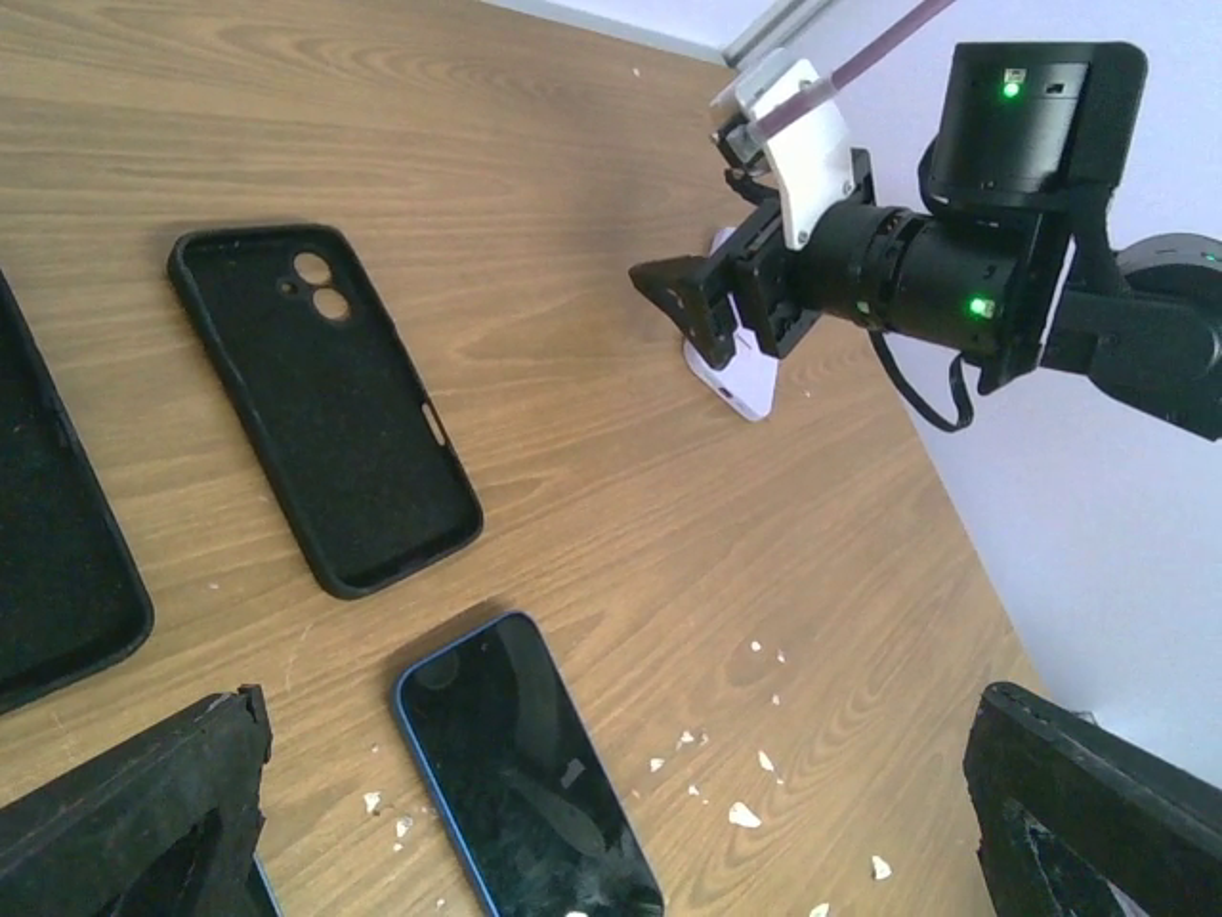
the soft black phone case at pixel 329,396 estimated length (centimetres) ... 15
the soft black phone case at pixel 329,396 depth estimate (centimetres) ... 30
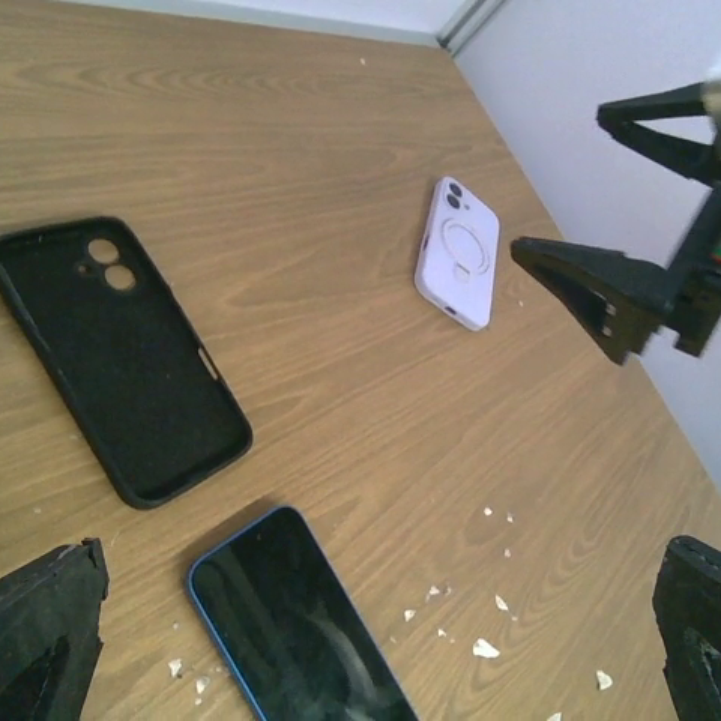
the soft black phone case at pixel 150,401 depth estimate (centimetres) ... 30
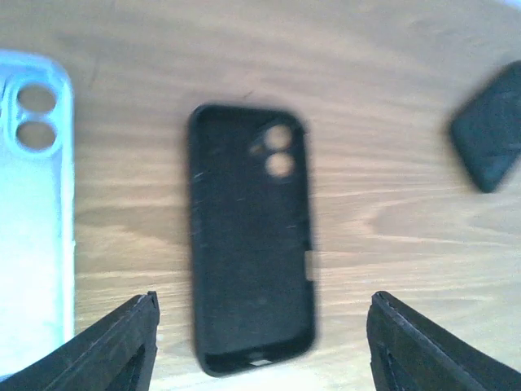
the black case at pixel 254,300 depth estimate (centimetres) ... 20
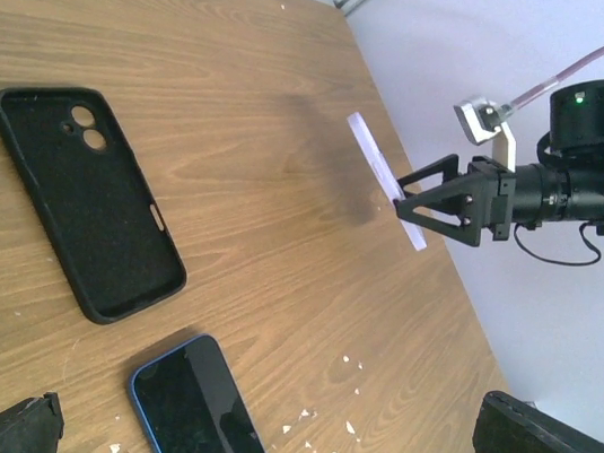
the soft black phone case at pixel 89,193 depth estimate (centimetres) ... 28
